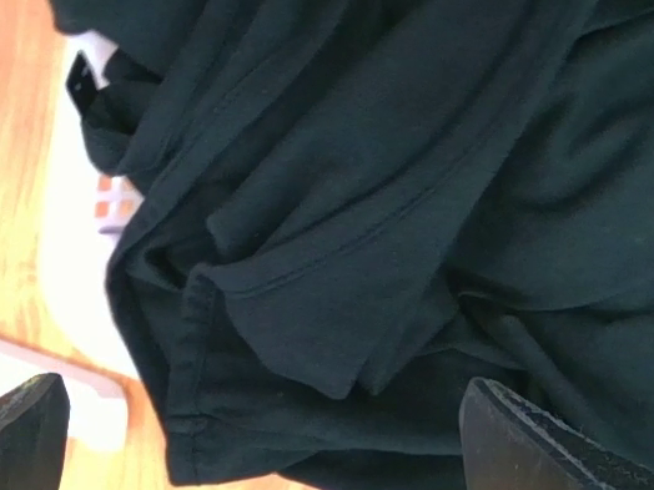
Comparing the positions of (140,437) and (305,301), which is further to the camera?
(140,437)

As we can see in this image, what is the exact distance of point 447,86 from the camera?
0.206m

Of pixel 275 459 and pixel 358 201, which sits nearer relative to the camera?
pixel 358 201

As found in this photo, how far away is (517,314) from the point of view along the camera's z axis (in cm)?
23.3

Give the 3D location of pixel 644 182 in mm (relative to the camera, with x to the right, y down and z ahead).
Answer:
(76, -15, 203)

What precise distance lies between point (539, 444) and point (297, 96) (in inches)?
5.57

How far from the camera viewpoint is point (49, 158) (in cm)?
40.8

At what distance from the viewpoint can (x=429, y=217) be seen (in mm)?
216

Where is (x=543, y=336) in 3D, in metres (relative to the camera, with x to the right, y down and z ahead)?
(0.059, 0.025, 0.227)

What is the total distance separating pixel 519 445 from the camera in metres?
0.114

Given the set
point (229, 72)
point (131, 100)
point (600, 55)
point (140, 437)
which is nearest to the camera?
point (600, 55)

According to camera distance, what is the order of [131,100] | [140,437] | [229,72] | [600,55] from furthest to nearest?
[140,437], [131,100], [229,72], [600,55]

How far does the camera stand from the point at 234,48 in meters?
0.224

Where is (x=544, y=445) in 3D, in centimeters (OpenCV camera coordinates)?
(2.9, 2.7, 10.8)

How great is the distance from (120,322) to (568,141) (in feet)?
0.495

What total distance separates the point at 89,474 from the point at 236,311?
24.5 cm

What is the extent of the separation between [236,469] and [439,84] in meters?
0.140

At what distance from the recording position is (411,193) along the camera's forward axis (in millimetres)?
212

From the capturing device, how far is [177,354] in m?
0.260

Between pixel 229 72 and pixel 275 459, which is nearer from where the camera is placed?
pixel 229 72

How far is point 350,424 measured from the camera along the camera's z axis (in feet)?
0.806

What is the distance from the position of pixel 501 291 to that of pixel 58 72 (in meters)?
0.266

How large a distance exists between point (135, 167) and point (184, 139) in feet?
0.069
